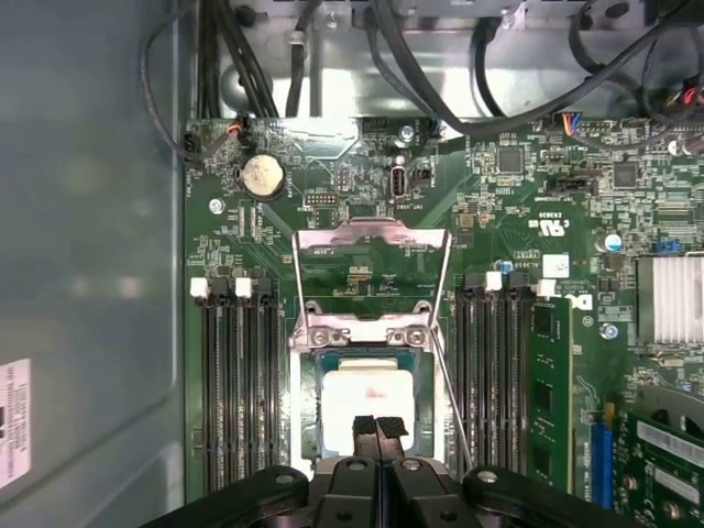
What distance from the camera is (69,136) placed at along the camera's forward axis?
130 mm

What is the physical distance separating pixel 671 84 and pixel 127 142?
0.27 metres

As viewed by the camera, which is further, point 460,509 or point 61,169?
point 61,169

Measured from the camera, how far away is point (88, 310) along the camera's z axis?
141 mm

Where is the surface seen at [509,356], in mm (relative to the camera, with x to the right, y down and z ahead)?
(78, 43, 212)

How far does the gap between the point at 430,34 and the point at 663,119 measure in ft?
0.40

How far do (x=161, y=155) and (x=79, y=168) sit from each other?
0.209ft

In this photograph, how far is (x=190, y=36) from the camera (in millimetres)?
224

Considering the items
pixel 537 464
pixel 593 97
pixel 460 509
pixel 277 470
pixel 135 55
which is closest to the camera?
pixel 460 509

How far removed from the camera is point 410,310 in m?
0.21

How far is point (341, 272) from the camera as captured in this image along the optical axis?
216 mm

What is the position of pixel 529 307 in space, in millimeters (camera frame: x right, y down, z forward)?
(86, 18, 207)

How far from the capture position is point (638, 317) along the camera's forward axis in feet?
0.70

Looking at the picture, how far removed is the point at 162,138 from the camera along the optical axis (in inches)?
7.70

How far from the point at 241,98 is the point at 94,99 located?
99mm

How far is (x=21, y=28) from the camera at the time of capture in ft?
0.36

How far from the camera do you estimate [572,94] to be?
0.670ft

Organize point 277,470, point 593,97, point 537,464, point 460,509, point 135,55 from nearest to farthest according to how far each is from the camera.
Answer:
point 460,509, point 277,470, point 135,55, point 537,464, point 593,97

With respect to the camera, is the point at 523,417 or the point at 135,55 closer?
the point at 135,55

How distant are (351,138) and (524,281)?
10.9 cm

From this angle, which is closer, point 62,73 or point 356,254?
point 62,73

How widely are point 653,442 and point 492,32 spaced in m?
0.21

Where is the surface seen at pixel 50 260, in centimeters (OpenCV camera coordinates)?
(-8.5, -0.2, 12.2)
